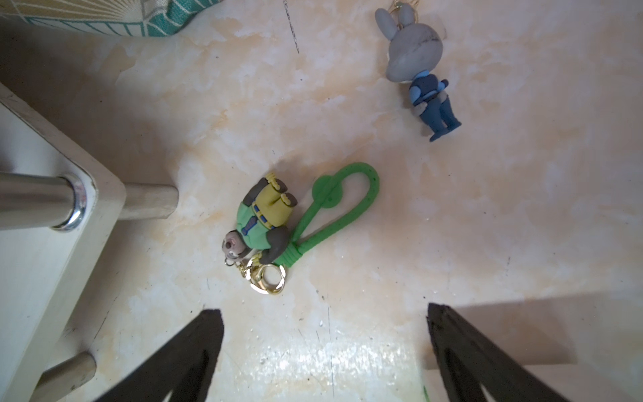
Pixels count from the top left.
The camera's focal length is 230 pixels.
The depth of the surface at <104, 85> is eight inches.
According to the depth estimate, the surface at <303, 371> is six inches from the camera.
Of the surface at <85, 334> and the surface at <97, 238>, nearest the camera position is the surface at <97, 238>.
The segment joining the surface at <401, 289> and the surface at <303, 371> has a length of four inches.
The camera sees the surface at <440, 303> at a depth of six inches.
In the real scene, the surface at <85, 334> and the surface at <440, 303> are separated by twelve inches, point to point.
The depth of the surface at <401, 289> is six inches.
